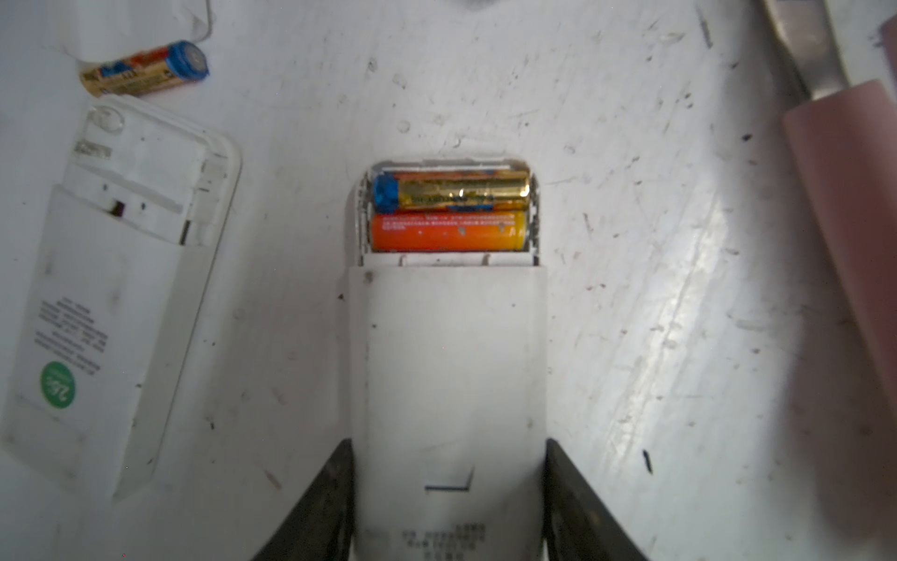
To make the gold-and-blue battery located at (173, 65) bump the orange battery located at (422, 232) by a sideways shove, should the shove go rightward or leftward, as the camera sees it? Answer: Rightward.
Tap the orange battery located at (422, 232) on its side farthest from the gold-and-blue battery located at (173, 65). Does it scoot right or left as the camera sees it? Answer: Left.
